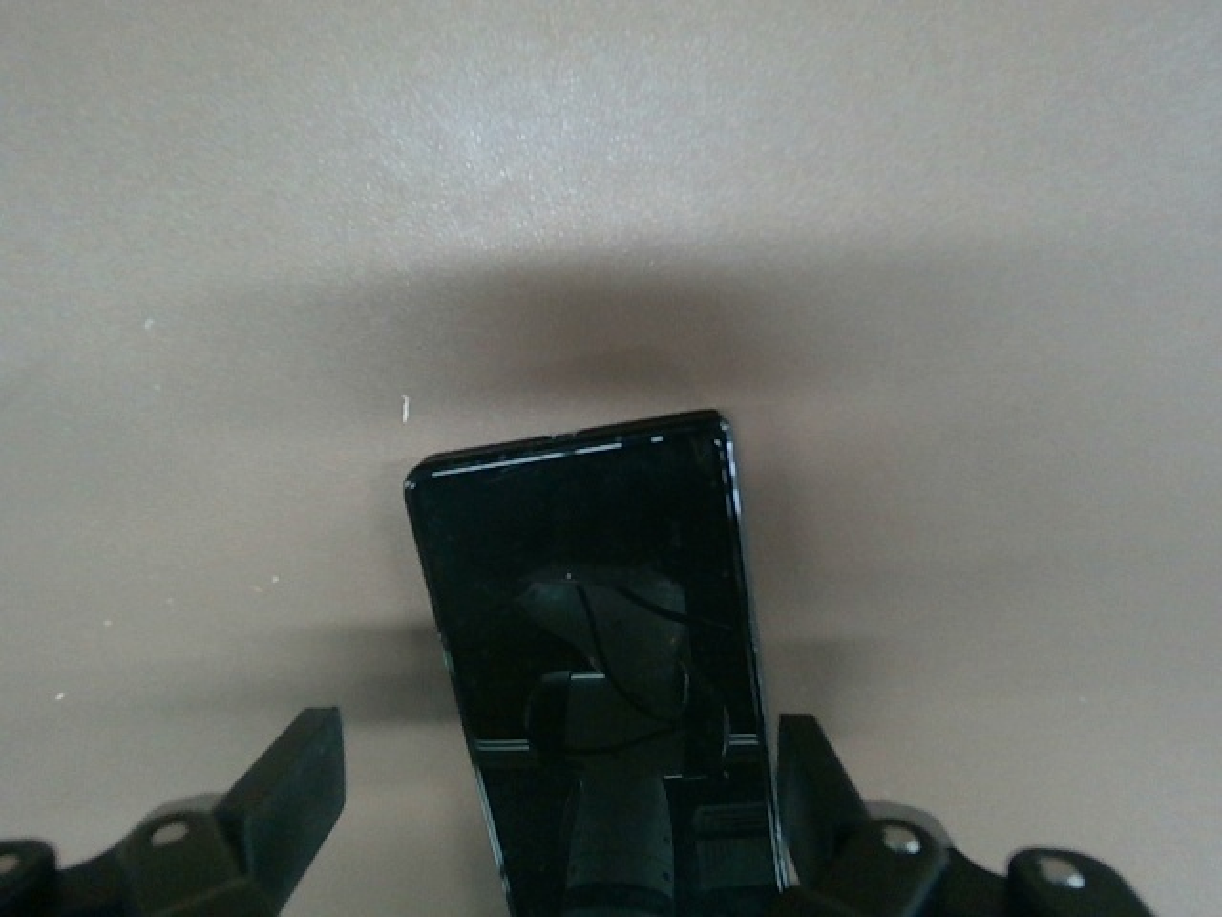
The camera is 15.9 centimetres above the tabletop.
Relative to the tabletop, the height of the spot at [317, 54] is 0.0 centimetres.
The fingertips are 1.8 centimetres off the tabletop.
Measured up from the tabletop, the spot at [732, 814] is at 1.6 centimetres.
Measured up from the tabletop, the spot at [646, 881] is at 1.7 centimetres.
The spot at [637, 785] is 1.6 centimetres above the tabletop.
